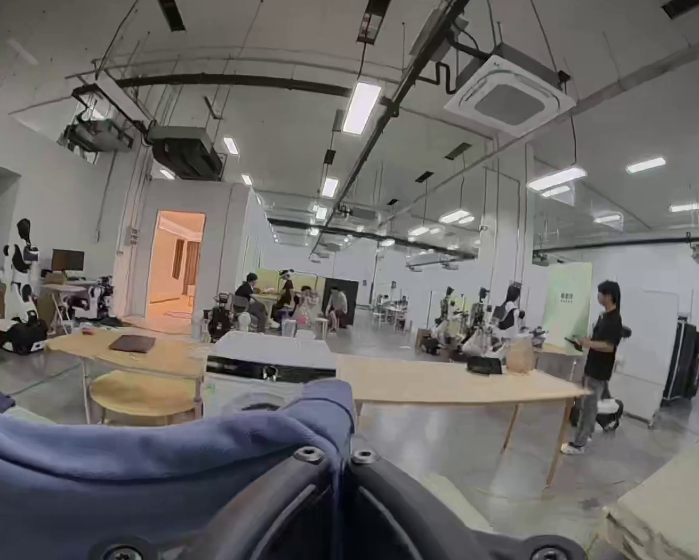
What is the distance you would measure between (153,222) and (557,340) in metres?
7.719

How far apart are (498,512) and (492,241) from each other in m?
5.705

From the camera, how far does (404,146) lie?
7454 mm

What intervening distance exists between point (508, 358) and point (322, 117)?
660.9 centimetres

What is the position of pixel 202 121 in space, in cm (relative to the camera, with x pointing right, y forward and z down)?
(-372.7, 661.4, -418.3)

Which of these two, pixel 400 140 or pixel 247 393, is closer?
pixel 247 393

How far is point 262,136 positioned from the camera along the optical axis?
757.6cm

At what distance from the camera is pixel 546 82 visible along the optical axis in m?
1.978

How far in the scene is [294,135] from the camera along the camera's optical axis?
7.459 m

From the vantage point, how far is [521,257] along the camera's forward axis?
5995 millimetres

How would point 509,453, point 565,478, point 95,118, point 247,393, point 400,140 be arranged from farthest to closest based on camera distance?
point 400,140 > point 95,118 > point 509,453 > point 565,478 > point 247,393

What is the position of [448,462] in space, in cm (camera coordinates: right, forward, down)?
(77.8, 197.4, 138.1)

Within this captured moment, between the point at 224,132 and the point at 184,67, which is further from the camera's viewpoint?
the point at 224,132

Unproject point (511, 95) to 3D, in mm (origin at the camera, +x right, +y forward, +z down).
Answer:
(1556, 2332, -1790)

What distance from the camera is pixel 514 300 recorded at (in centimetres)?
381.9

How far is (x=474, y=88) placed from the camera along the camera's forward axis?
242.9 centimetres

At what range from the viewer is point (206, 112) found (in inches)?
246.28

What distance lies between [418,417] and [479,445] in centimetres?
77.4

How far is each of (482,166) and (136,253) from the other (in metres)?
7.891

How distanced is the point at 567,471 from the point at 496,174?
6.077 metres

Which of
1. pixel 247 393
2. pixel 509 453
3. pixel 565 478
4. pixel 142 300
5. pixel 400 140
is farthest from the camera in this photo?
pixel 400 140

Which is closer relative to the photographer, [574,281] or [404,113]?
[574,281]

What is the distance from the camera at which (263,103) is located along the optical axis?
19.868 ft
